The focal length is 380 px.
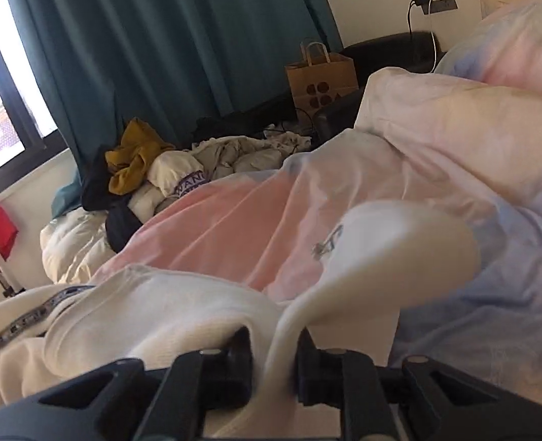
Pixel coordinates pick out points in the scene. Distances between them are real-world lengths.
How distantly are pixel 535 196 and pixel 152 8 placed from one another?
1555 mm

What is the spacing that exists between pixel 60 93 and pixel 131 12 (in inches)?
18.30

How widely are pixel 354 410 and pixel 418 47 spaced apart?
1547mm

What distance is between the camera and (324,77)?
1.448 metres

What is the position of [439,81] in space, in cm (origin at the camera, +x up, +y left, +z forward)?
(23.0, -27.3, 54.1)

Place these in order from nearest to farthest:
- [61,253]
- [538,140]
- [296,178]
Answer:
1. [538,140]
2. [296,178]
3. [61,253]

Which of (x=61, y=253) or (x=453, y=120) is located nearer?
(x=453, y=120)

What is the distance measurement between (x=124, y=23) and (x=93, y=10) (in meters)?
0.154

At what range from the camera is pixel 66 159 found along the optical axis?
56.37 inches

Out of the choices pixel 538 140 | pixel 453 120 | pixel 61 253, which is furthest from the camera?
pixel 61 253

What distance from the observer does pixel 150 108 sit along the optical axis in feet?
4.822

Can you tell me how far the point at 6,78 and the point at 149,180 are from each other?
3.325 ft

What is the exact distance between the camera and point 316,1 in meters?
1.658

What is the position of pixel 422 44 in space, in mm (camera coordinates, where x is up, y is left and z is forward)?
(702, -592, 1291)

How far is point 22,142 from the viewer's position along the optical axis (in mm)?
1436

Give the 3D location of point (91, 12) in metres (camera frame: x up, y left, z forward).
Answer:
(0.876, 0.735, 1.263)

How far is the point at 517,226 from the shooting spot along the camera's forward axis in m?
0.345

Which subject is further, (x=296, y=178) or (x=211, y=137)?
(x=211, y=137)

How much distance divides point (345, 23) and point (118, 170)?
51.00 inches

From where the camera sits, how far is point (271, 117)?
5.337 feet

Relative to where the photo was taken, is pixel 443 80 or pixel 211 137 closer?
pixel 443 80

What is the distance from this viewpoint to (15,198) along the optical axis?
1352 mm

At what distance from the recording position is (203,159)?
1129 mm
